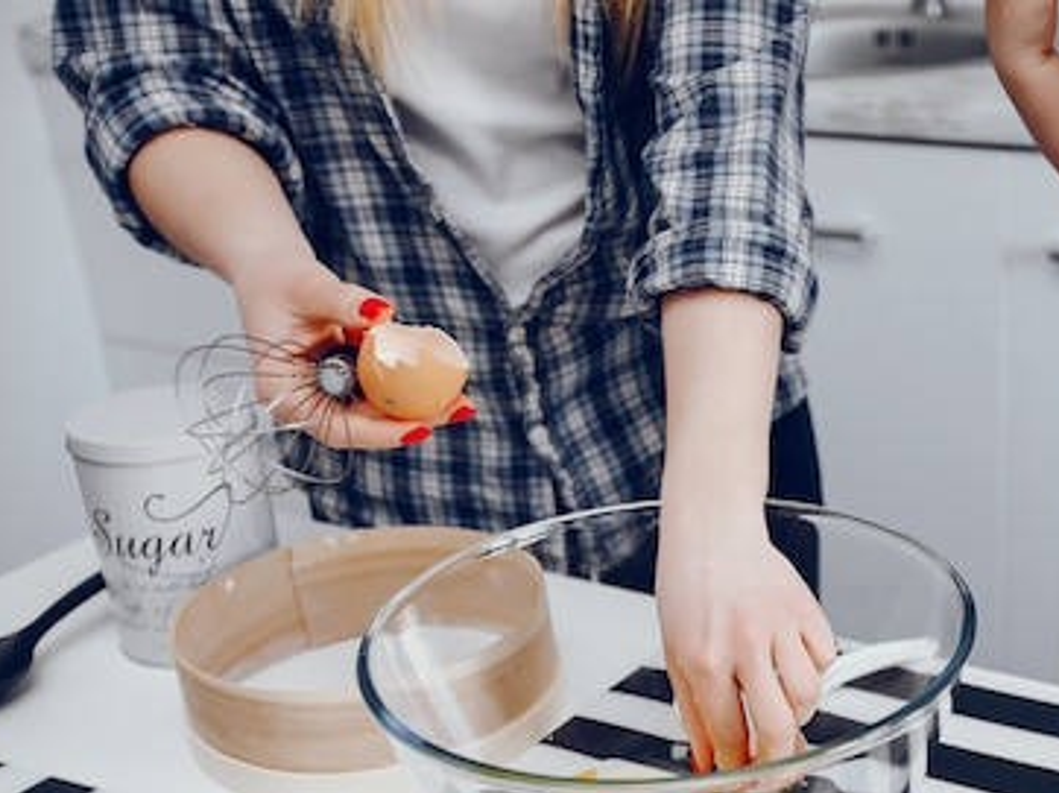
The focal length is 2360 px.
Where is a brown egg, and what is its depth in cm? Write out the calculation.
Location: (411, 370)
Opposite edges: (358, 358), (463, 381)
Size in pixels = √((463 − 358)² + (381 − 358)²) = 107 px
Real size ≈ 4.6 cm
Depth = focal length × real size / size in pixels = 2360 × 4.6 / 107 = 101.5 cm
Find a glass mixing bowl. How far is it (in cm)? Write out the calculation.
Location: (615, 741)
Opposite edges: (375, 718), (937, 724)
Size in pixels = √((937 − 375)² + (724 − 718)²) = 562 px
Real size ≈ 24.3 cm
Depth = focal length × real size / size in pixels = 2360 × 24.3 / 562 = 102.0 cm
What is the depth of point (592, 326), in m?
1.304
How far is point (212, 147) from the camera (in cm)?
117.6
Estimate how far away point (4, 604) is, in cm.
121.7
